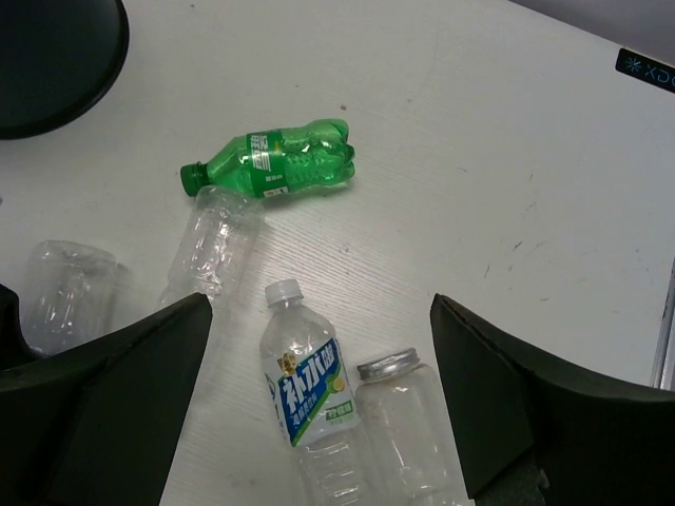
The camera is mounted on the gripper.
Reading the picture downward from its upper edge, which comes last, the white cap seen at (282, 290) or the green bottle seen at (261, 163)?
the white cap

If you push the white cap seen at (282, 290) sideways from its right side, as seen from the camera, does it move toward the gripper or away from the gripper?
away from the gripper

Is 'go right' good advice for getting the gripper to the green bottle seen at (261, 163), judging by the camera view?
no

